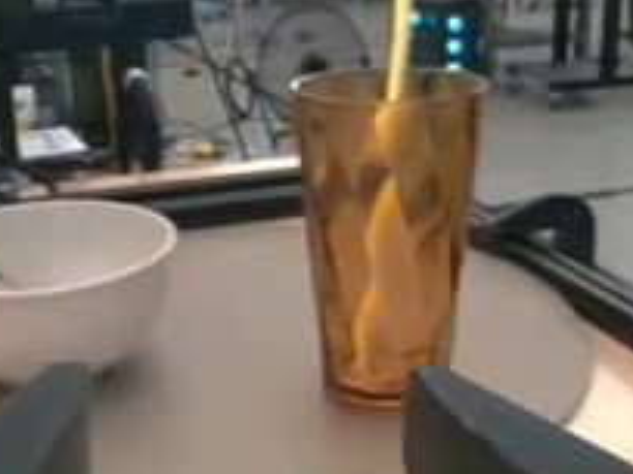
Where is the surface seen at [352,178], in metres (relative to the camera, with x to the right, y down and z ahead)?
(0.014, -0.027, 0.468)

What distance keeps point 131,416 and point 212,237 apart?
0.914 ft

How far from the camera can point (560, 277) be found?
64.8 cm

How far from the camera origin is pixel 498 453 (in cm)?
8.7

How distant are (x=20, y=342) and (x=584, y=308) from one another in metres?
0.326

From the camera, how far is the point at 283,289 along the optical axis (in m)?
0.657

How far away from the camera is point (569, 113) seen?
15.598 ft

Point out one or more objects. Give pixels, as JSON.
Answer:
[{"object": "bowl", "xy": [38, 280]}]

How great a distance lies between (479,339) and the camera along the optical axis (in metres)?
0.580

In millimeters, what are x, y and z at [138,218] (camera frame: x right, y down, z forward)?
(-104, -11, 581)

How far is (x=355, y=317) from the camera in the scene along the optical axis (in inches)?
19.58

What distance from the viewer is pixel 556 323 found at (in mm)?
602

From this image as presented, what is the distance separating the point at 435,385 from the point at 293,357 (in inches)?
18.15

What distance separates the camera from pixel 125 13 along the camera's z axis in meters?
1.167

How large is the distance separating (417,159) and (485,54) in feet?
16.320
